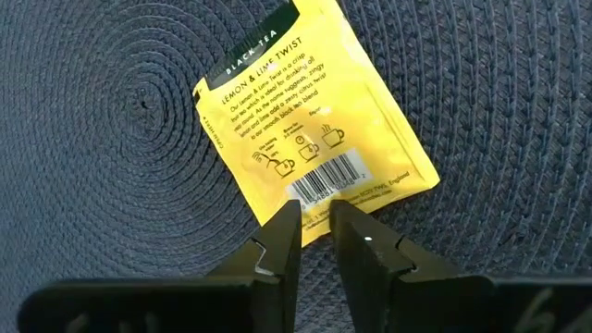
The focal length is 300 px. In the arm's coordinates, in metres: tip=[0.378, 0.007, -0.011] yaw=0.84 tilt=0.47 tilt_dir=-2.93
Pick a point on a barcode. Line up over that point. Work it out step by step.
Barcode: at (320, 198)
Spot straight below the gripper: (324, 217)
Offset right in the image: about 0.001 m
Offset up in the image: about 0.008 m
Image right, in the arm's axes = (cos(yaw), sin(yaw)) = (cos(0.84), sin(0.84)) = (0.667, 0.745)
Image up, in the arm's axes = (-sin(yaw), cos(yaw)) = (-0.745, 0.667)
Move = offset right * image right + offset up * image up = 0.001 * (0.667, 0.745) + 0.008 * (-0.745, 0.667) = (-0.005, 0.006) m
New position = tip + move = (0.378, 0.007) + (-0.005, 0.006) = (0.373, 0.013) m
Distance to move = sqrt((-0.005)^2 + 0.006^2) = 0.008 m
Lined up before the move (within 0.02 m)? 0.008 < 0.02, so yes
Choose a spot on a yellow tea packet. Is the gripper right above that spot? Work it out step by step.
Yellow tea packet: at (305, 120)
Spot straight below the gripper: (324, 217)
Offset right in the image: about -0.004 m
Offset up in the image: about 0.034 m
Image right, in the arm's axes = (cos(yaw), sin(yaw)) = (cos(0.84), sin(0.84)) = (0.667, 0.745)
Image up, in the arm's axes = (-sin(yaw), cos(yaw)) = (-0.745, 0.667)
Move = offset right * image right + offset up * image up = -0.004 * (0.667, 0.745) + 0.034 * (-0.745, 0.667) = (-0.028, 0.020) m
New position = tip + move = (0.378, 0.007) + (-0.028, 0.020) = (0.350, 0.027) m
Distance to move = sqrt((-0.028)^2 + 0.020^2) = 0.034 m
Lined up (within 0.02 m)? 0.034 >= 0.02, so no
